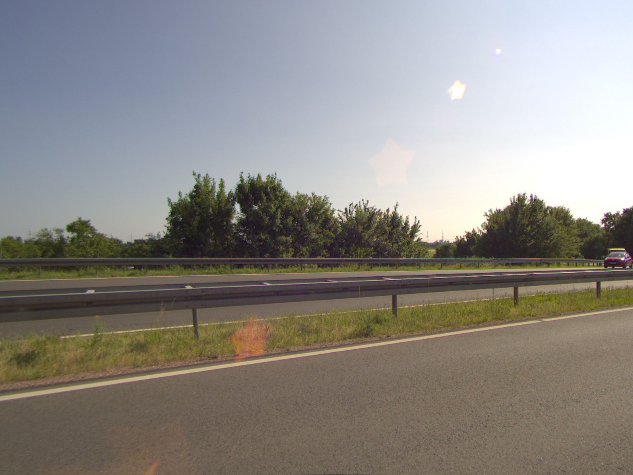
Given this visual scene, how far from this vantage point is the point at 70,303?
17.1 ft

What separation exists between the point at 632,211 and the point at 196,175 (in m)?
73.6

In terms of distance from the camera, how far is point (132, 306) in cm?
554

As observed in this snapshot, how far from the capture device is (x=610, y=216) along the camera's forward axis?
72013 mm

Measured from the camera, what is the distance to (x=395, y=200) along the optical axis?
32.0m

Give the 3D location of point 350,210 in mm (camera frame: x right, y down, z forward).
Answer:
(2738, -2090, 31366)

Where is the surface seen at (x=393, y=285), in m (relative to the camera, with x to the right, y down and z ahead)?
(1.51, 0.91, 7.55)

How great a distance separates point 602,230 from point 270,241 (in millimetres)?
75727

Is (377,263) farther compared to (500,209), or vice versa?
(500,209)

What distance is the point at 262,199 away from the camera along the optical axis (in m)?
24.6

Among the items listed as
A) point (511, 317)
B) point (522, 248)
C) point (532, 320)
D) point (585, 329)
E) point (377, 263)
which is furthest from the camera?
point (522, 248)

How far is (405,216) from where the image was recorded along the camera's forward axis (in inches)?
1333

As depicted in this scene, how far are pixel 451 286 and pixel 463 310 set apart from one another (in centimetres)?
60

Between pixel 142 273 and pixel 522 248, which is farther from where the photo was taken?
pixel 522 248

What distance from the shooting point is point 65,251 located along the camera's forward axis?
20.8 meters

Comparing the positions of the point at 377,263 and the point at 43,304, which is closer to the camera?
the point at 43,304

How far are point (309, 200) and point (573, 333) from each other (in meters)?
22.3

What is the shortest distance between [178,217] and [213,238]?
234cm

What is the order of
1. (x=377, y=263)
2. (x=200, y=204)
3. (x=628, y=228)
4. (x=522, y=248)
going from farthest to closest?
(x=628, y=228), (x=522, y=248), (x=377, y=263), (x=200, y=204)

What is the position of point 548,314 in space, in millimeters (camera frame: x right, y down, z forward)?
(4879, 1548, 7886)

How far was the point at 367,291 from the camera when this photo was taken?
24.0 feet

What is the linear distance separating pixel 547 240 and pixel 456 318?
38210 millimetres

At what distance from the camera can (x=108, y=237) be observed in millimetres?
21647
